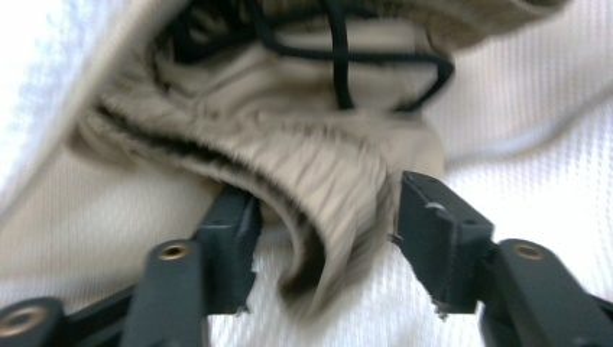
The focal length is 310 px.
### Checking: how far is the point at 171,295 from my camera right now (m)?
About 0.054 metres.

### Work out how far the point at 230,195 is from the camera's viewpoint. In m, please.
About 0.086 metres.

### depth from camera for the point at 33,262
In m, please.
About 0.127 metres.

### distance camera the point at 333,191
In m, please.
About 0.085 metres.

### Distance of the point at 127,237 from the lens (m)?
About 0.127 metres.

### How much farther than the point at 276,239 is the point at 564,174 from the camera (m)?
About 0.044 metres.

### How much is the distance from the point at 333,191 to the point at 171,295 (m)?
About 0.046 metres.

